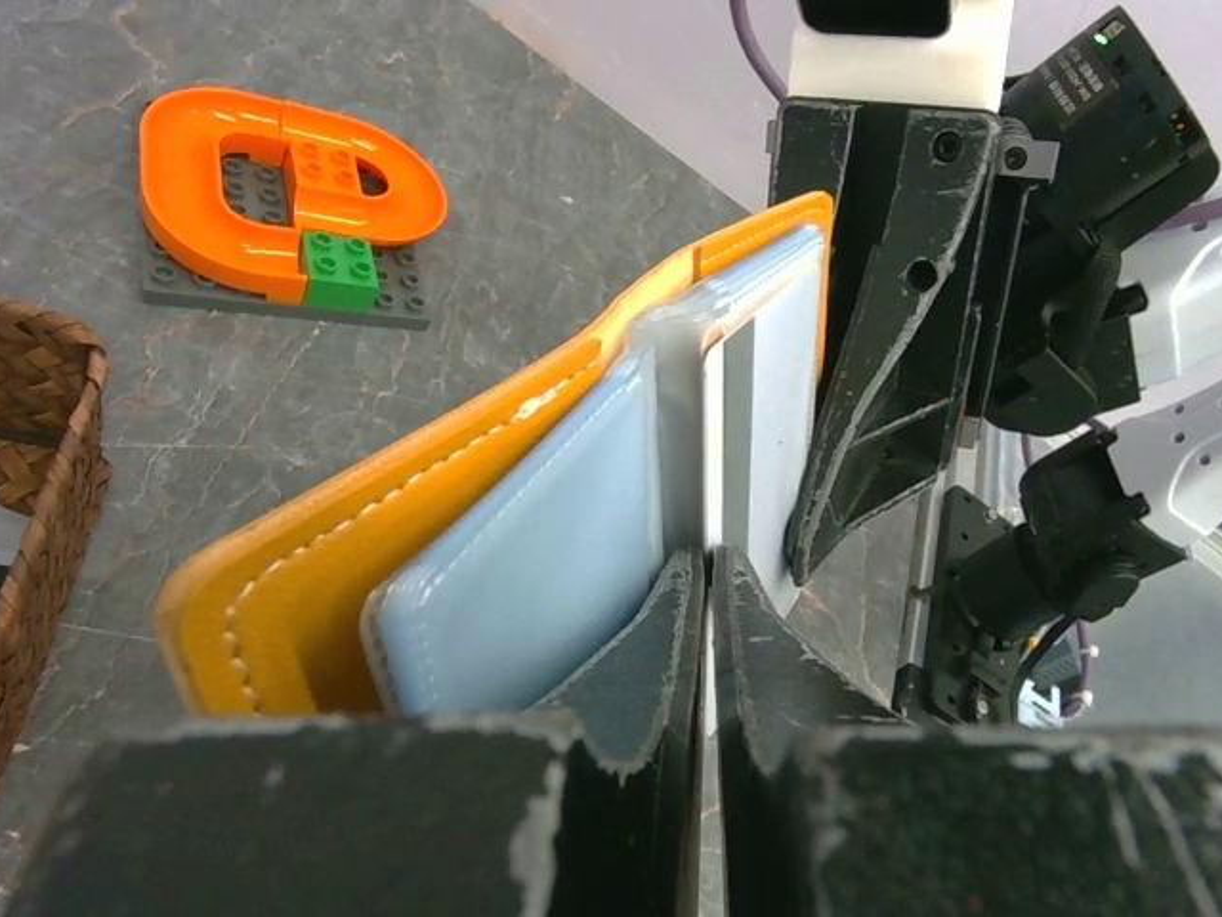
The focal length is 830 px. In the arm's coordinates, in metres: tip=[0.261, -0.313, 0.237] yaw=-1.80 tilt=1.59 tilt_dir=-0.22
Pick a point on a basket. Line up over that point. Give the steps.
Basket: at (2, 363)
Where the gripper would land: (410, 867)
Offset right in the picture ≈ -0.176 m
Offset up in the picture ≈ 0.121 m
Picture right, in the arm's axes = (cos(yaw), sin(yaw)) = (cos(-1.80), sin(-1.80)) = (-0.227, -0.974)
Picture up, in the arm's axes = (-sin(yaw), cos(yaw)) = (0.974, -0.227)
Move = offset right · picture right + offset up · picture up = -0.176 · (-0.227, -0.974) + 0.121 · (0.974, -0.227) = (0.158, 0.144) m
Target = tip + move = (0.261, -0.313) + (0.158, 0.144) = (0.419, -0.169) m
Length of the move = √(0.158² + 0.144²) = 0.214 m
Lined up before the move (within 0.02 m)? 0.214 ≥ 0.02, so no
